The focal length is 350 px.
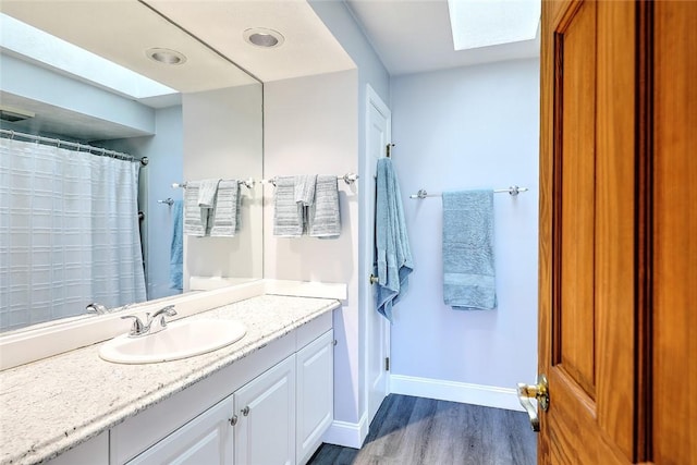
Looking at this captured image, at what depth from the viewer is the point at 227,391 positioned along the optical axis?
3.96 feet

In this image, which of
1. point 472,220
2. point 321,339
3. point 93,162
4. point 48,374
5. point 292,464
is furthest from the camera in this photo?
point 472,220

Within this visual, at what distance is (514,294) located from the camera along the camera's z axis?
253cm

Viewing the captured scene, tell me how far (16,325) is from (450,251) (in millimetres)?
2312

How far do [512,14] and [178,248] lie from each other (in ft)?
7.73

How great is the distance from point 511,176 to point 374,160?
102 cm

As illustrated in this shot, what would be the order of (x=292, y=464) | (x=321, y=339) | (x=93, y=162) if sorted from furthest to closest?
(x=321, y=339), (x=292, y=464), (x=93, y=162)

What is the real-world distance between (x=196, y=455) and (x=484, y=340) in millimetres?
2133

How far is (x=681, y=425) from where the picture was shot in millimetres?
381

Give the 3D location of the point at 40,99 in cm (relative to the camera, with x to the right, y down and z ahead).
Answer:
(-104, -45, 117)

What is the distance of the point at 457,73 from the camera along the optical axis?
264cm

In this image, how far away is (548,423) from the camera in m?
0.81

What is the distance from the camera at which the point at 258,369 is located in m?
1.39

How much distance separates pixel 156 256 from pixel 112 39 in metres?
0.94

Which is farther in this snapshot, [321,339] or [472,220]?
[472,220]

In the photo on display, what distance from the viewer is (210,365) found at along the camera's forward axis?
1068 millimetres

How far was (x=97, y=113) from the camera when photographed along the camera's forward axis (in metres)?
1.36

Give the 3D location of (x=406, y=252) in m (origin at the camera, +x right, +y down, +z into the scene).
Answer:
(0.41, 0.14, 2.45)

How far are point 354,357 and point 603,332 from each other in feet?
5.63

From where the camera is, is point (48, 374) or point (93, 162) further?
point (93, 162)

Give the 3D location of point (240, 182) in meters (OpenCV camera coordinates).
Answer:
(-0.68, -0.31, 2.18)

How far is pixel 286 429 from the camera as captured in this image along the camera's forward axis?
5.15ft
